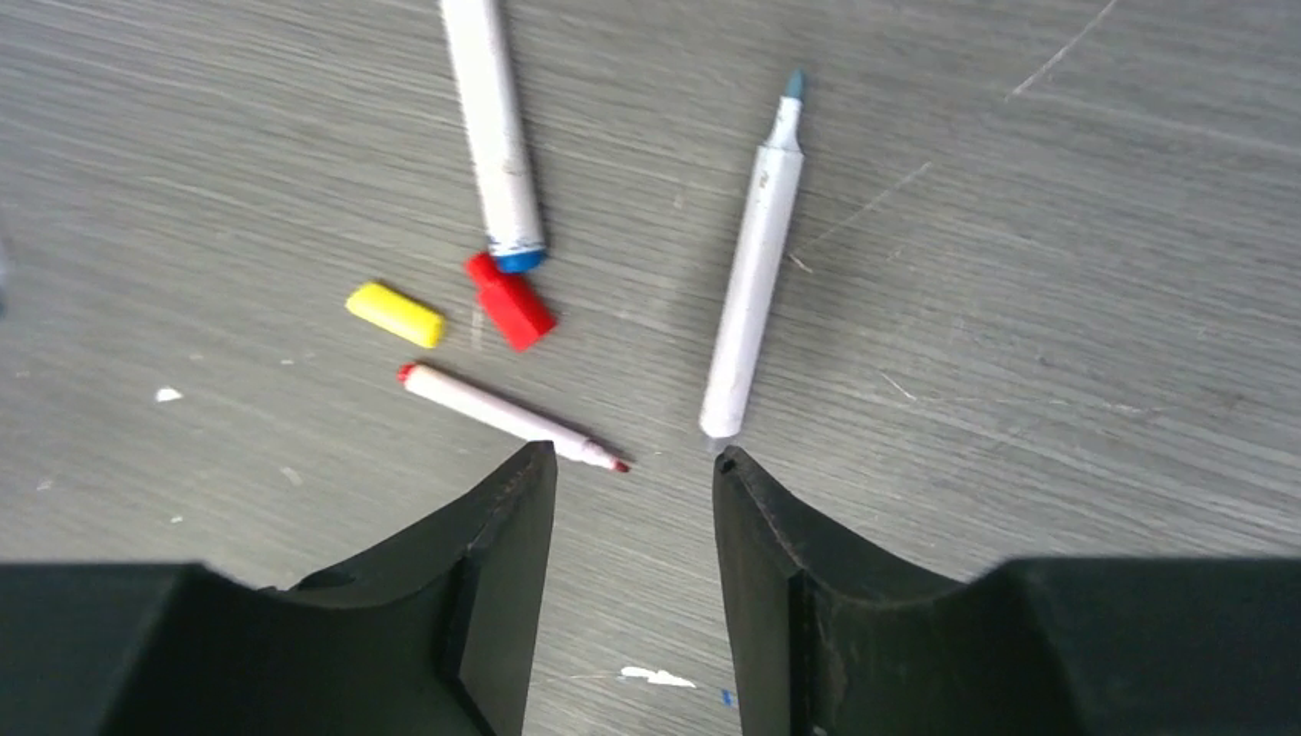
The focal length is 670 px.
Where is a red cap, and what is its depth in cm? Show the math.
Pixel: (513, 305)
Opposite edges: (475, 256), (538, 339)
Apparent size = √((538 − 475)² + (339 − 256)²) = 104 px
True size ≈ 3.3 cm
Depth = focal length × true size ÷ apparent size = 670 × 3.3 ÷ 104 = 21.3 cm
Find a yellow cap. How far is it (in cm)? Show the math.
Pixel: (390, 310)
Opposite edges: (354, 293), (441, 335)
Apparent size = √((441 − 354)² + (335 − 293)²) = 97 px
True size ≈ 3.3 cm
Depth = focal length × true size ÷ apparent size = 670 × 3.3 ÷ 97 = 22.8 cm
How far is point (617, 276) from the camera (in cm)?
20.9
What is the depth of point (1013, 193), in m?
0.17
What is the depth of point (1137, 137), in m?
0.16
